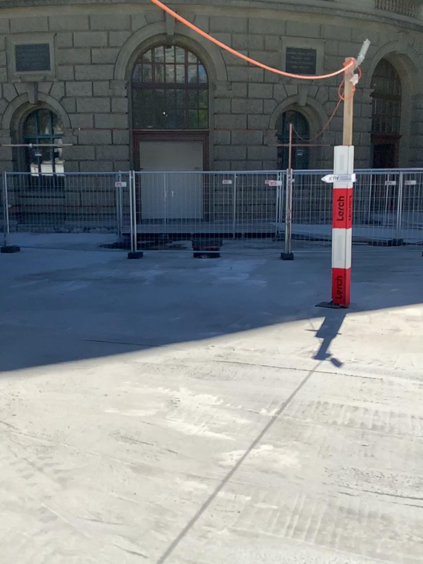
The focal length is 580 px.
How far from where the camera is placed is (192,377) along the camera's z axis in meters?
4.48

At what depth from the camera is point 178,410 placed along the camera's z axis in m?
3.84

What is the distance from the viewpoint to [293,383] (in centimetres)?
434

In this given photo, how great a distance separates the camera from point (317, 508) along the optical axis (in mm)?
2675

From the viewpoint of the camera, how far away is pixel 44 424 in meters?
3.57

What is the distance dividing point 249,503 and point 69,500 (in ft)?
2.76

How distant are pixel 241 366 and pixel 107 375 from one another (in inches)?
42.6

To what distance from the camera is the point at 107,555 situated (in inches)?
90.7

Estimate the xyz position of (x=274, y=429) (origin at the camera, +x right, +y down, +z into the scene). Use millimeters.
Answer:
(382, 903, 3542)

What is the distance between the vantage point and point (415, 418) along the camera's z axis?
3.69 meters

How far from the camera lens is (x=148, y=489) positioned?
282 cm

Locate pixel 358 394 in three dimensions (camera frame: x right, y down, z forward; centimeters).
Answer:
(104, 79, 409)

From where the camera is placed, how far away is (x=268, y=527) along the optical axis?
252cm

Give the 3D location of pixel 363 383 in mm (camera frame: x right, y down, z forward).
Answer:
(1129, 751, 4301)
